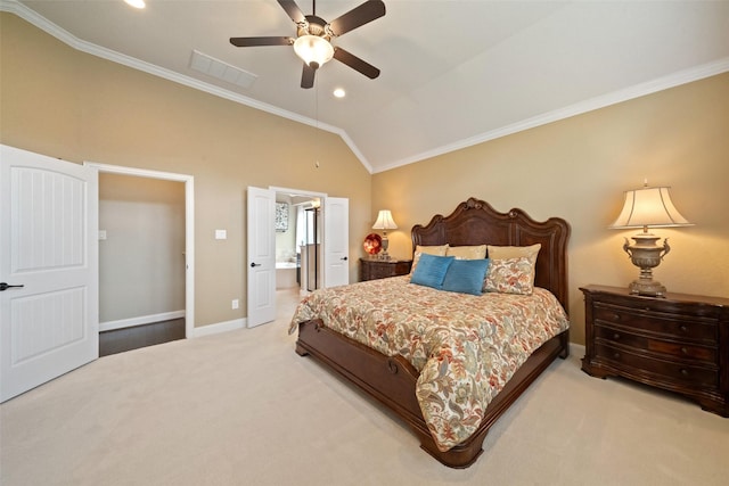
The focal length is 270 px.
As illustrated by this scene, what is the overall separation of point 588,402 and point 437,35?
11.3 feet

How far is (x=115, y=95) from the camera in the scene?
302 centimetres

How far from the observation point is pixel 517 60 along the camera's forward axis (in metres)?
2.80

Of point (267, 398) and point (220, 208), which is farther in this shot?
point (220, 208)

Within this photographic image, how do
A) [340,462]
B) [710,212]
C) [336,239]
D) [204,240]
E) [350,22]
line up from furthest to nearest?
[336,239] → [204,240] → [710,212] → [350,22] → [340,462]

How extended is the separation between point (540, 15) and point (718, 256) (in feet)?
8.43

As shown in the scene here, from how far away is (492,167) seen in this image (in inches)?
145

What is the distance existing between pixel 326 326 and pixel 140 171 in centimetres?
285

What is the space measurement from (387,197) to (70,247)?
435 cm

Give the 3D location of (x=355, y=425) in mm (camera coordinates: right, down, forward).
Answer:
(-59, 1249, 1832)

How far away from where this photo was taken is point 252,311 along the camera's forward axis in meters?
3.85

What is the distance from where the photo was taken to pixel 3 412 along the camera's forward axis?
1924 millimetres

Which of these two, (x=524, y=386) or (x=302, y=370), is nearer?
(x=524, y=386)

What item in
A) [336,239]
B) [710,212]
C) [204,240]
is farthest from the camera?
[336,239]

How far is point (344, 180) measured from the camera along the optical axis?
516cm

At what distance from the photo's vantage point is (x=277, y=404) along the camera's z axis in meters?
2.05

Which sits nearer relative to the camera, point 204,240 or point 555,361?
point 555,361

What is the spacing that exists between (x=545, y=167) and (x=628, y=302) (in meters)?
1.69

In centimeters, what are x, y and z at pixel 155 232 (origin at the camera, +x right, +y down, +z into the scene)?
(-332, -16, 425)

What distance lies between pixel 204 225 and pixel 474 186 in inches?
150

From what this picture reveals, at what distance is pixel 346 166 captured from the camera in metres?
5.19

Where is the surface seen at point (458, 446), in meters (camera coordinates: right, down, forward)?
(0.53, 1.14, 1.50)

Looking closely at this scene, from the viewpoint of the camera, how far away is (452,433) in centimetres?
141
